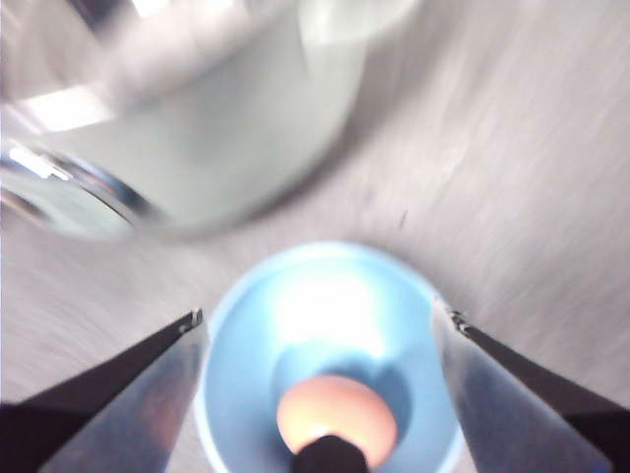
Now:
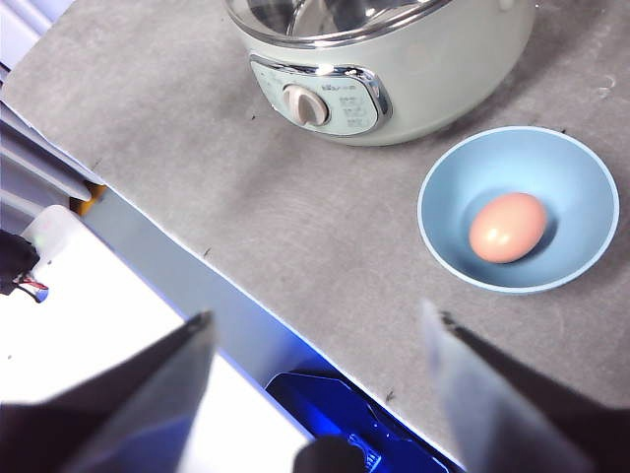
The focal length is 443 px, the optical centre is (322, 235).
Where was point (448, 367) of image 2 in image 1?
on the gripper
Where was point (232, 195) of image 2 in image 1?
out of view
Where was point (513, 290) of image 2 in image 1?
out of view
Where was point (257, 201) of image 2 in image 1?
out of view
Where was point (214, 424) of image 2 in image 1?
out of view
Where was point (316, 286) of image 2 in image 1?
hidden
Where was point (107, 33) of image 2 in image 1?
out of view
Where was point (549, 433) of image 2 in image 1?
on the gripper
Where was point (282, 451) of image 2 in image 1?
out of view
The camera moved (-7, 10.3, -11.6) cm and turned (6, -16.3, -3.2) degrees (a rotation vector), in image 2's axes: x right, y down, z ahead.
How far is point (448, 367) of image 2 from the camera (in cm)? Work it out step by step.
Same point in image 1: it moves with the camera, so can't triangulate
Estimated depth ≈ 11.4 cm
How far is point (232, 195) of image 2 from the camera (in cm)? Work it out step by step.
Same point in image 1: out of view, so can't triangulate
Estimated depth ≈ 45.0 cm
